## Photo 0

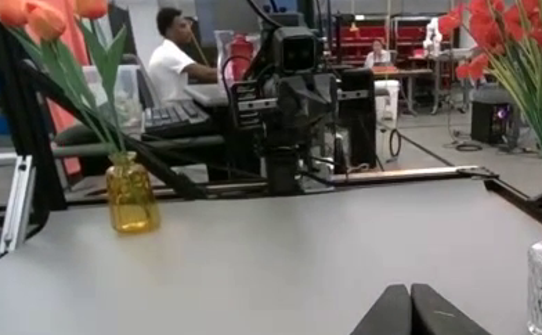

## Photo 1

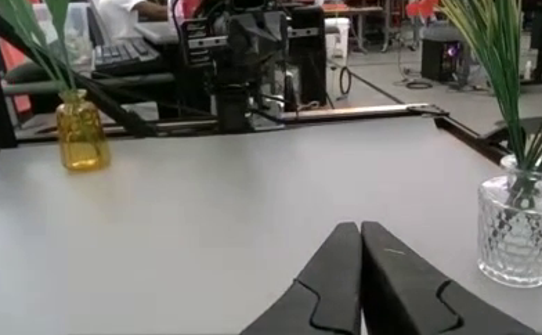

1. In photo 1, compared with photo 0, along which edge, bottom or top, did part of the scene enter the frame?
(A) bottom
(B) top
(A) bottom
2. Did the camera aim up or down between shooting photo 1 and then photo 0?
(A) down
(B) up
(B) up
